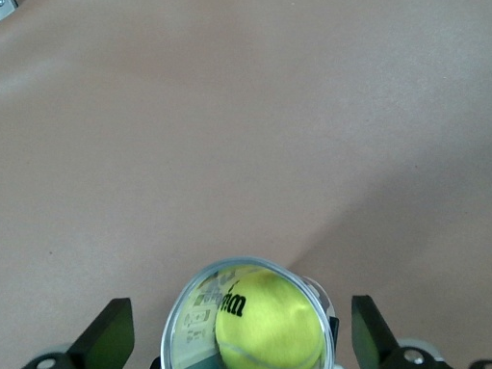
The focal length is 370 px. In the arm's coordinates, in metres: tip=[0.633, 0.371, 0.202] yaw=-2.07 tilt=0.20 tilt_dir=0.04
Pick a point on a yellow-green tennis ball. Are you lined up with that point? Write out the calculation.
Yellow-green tennis ball: at (270, 338)
Where the gripper would land: (248, 290)
Gap right in the picture: about 0.011 m
Gap up in the picture: about -0.020 m
Picture right, in the arm's axes = (cos(yaw), sin(yaw)) = (cos(-2.07), sin(-2.07)) = (-0.479, -0.878)
Picture up, in the arm's axes = (-sin(yaw), cos(yaw)) = (0.878, -0.479)
Move = gap right * picture right + gap up * picture up = 0.011 * (-0.479, -0.878) + (-0.020) * (0.878, -0.479) = (-0.023, 0.000) m
Target = tip + move = (0.633, 0.371) + (-0.023, 0.000) = (0.610, 0.371) m
Length of the move = sqrt((-0.023)^2 + 0.000^2) = 0.023 m
Lined up (within 0.02 m)? 0.023 >= 0.02, so no
